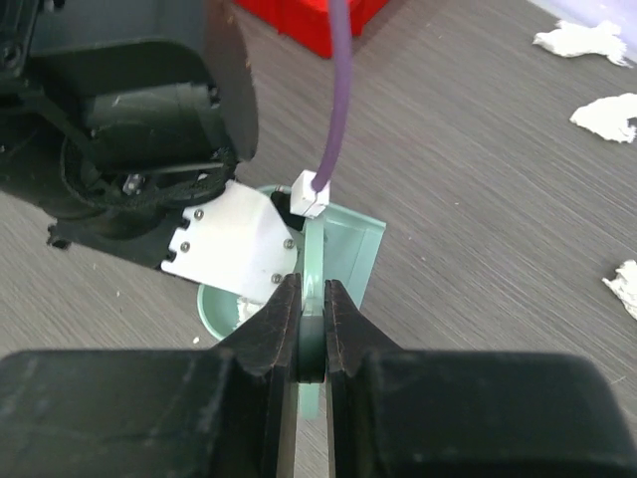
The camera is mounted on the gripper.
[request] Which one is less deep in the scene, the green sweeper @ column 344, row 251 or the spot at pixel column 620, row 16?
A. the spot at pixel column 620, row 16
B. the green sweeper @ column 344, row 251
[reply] B
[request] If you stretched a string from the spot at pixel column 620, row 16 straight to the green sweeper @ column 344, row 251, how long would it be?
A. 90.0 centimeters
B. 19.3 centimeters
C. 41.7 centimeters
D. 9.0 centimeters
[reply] C
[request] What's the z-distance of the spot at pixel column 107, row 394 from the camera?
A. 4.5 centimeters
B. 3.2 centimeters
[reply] B
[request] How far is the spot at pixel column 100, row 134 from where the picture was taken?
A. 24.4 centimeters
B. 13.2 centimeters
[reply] B
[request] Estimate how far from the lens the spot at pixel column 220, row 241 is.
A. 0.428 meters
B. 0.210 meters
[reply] B
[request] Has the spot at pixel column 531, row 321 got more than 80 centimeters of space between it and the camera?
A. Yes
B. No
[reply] B
